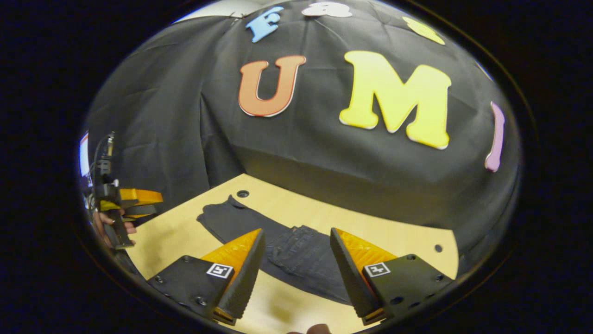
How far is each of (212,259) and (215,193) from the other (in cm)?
54.3

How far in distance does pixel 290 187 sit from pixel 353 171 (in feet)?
0.925

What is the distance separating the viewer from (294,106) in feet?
1.461

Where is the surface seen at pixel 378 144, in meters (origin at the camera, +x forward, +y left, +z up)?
(0.370, -0.230, 0.085)

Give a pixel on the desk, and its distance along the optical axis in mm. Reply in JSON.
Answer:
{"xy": [370, 232], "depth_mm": 425}

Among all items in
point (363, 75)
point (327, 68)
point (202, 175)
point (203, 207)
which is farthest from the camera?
point (202, 175)

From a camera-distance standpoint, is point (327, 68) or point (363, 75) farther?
point (327, 68)

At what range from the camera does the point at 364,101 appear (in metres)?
0.342

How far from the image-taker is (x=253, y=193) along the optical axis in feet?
1.918

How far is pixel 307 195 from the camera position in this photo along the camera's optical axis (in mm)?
600

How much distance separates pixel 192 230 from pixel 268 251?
25.9 centimetres

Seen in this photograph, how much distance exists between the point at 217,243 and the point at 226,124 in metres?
0.528

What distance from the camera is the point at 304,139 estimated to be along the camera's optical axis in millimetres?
475

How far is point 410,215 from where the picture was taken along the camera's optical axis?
0.412 m

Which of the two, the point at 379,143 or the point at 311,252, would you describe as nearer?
the point at 311,252

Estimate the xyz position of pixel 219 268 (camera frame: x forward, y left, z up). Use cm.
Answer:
(6.1, 4.7, -6.7)

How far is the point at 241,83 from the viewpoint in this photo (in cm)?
47.5

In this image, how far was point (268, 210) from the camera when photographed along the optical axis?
50.1 cm
